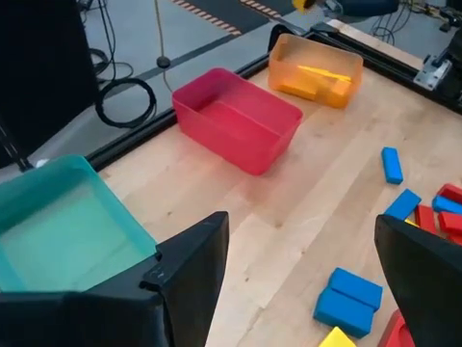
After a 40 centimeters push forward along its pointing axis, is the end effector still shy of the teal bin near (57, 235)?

no

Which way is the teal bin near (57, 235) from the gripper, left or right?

left

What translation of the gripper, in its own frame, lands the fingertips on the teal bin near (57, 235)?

27.1 centimeters left, 13.9 centimeters down, 22.9 centimeters forward

